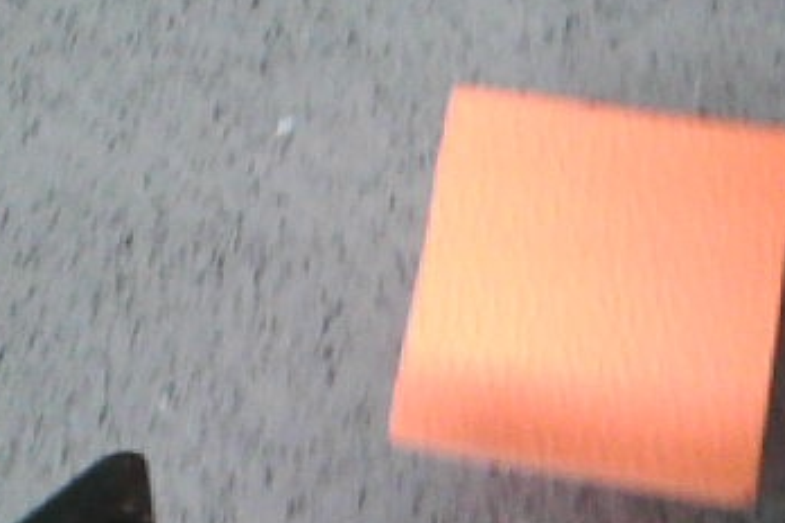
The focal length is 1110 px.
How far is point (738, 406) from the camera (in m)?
0.18
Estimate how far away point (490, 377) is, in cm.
18.2
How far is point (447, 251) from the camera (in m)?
0.19
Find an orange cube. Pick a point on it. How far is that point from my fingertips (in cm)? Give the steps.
Where the fingertips would meet: at (533, 521), depth ~ 11.7 cm
Orange cube: at (598, 294), depth ~ 18.3 cm
Forward = object depth - fingertip depth = 18.3 - 11.7 = 6.6 cm
Right of the fingertips ~ 1.3 cm
Down from the fingertips ~ -1.9 cm
Total distance = sqrt(forward**2 + right**2 + down**2) = sqrt(6.6**2 + 1.3**2 + (-1.9)**2) = 7.0 cm
